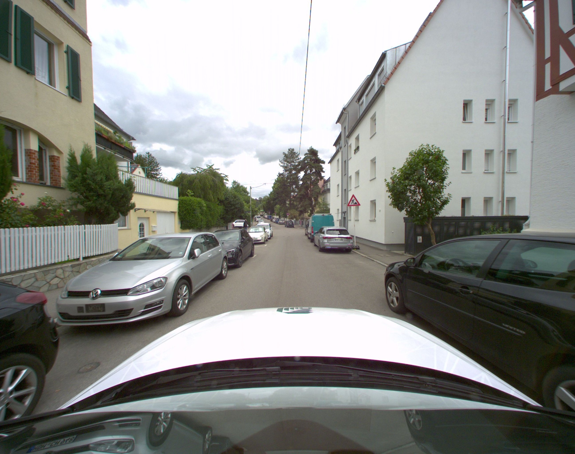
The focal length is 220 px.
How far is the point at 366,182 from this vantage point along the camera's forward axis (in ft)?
50.1

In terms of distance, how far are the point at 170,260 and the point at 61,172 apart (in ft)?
22.6

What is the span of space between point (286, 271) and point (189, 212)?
11218 millimetres

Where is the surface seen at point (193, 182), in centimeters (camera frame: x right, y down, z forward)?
(-789, -341, 1740)

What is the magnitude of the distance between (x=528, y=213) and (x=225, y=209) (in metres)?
22.2

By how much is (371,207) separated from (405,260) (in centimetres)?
1206

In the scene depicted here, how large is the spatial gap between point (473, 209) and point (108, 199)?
1752cm

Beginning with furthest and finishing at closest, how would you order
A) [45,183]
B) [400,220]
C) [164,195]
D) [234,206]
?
[234,206], [164,195], [400,220], [45,183]

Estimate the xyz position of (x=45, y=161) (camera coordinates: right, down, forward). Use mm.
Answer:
(-8101, -2102, 7091)

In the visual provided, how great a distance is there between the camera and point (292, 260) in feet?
30.9

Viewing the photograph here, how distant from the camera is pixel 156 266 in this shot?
3.72 meters

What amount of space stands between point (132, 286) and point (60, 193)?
6921 millimetres

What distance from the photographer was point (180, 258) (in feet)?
13.8

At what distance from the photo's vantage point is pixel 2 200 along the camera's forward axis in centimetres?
467

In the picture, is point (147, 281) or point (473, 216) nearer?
point (147, 281)

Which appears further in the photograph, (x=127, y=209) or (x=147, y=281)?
(x=127, y=209)

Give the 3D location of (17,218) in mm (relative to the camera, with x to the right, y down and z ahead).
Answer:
(-6365, -176, 4995)

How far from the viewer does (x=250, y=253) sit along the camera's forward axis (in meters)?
10.5

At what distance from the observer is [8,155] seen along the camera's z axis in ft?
15.7

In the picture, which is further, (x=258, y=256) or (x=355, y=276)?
(x=258, y=256)

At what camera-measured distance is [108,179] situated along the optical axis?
7.30 meters

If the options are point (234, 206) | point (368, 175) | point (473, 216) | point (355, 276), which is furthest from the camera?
point (234, 206)

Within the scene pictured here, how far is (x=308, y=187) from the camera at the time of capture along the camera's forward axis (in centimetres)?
4660
